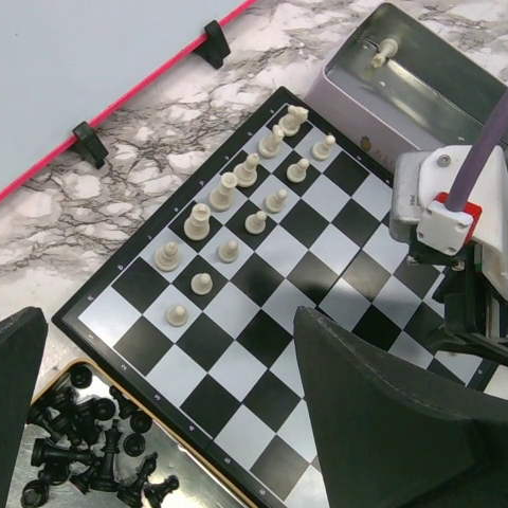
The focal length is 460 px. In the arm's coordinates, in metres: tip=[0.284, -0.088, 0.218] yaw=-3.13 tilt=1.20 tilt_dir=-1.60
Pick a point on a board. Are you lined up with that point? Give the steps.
Board: pixel (210, 370)
Going straight down, the gripper lands at: (147, 370)
Error right in the image ≈ 0.045 m
Error up in the image ≈ 0.000 m
Image right, in the arm's axes = (cos(yaw), sin(yaw)) = (cos(-3.13), sin(-3.13)) = (-1.000, -0.012)
Image up, in the arm's axes = (-sin(yaw), cos(yaw)) = (0.012, -1.000)
Move = error right · image right + error up · image up = 0.045 · (-1.000, -0.012) + 0.000 · (0.012, -1.000) = (-0.045, -0.001) m
Goal = tip + move = (0.284, -0.088) + (-0.045, -0.001) = (0.239, -0.089) m
Length of the move = √((-0.045)² + (-0.001)²) = 0.045 m
Lined up (within 0.02 m)? 0.045 ≥ 0.02, so no
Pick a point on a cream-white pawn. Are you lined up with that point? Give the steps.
Cream-white pawn: pixel (322, 148)
Going straight down, the gripper lands at: (147, 370)
Error right in the image ≈ 0.142 m
Error up in the image ≈ 0.183 m
Image right, in the arm's axes = (cos(yaw), sin(yaw)) = (cos(-3.13), sin(-3.13)) = (-1.000, -0.012)
Image up, in the arm's axes = (-sin(yaw), cos(yaw)) = (0.012, -1.000)
Move = error right · image right + error up · image up = 0.142 · (-1.000, -0.012) + 0.183 · (0.012, -1.000) = (-0.140, -0.185) m
Goal = tip + move = (0.284, -0.088) + (-0.140, -0.185) = (0.144, -0.273) m
Length of the move = √((-0.140)² + (-0.185)²) = 0.232 m
Lined up (within 0.02 m)? 0.232 ≥ 0.02, so no
